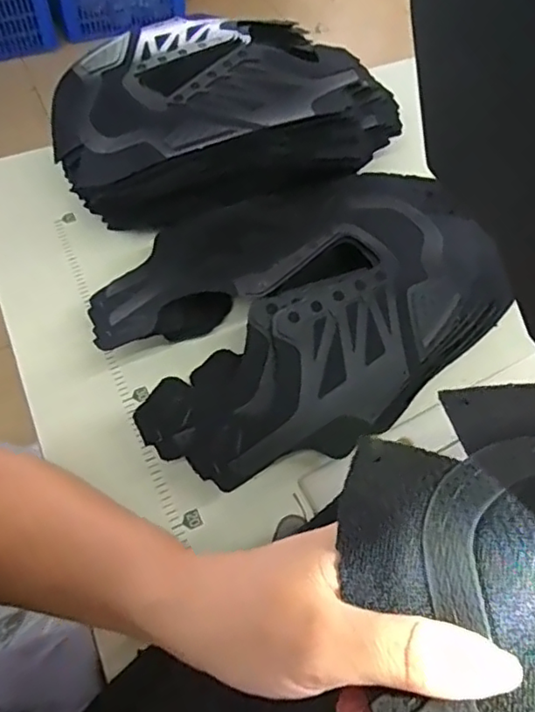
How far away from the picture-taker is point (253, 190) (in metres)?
0.50

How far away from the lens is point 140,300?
1.419 feet

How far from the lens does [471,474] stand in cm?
20.6

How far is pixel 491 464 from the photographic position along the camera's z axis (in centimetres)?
20.8

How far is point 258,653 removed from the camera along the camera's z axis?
0.18 meters

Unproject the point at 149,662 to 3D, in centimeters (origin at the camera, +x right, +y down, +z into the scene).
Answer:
(-5.9, 15.1, 30.0)

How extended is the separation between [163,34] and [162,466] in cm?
40.4

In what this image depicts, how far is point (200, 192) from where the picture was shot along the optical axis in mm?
476

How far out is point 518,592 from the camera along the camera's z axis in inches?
7.34

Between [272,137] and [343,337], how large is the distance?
187 mm

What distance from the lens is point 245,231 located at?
459 mm

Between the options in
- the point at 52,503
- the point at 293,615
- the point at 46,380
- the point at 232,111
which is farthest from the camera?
the point at 232,111

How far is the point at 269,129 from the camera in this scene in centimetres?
47.1

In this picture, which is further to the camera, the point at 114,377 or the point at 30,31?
the point at 30,31

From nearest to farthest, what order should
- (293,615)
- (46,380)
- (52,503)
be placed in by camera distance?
1. (293,615)
2. (52,503)
3. (46,380)

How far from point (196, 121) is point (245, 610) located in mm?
391

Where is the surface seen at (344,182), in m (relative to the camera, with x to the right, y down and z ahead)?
(0.067, -0.152, 0.500)

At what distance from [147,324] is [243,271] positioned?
0.08 meters

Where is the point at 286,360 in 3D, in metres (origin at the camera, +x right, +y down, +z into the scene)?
(0.013, 0.002, 0.403)

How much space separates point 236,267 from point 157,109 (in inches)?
6.24

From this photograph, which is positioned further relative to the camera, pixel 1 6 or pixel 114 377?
pixel 1 6

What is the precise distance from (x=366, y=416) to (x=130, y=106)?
1.045 ft
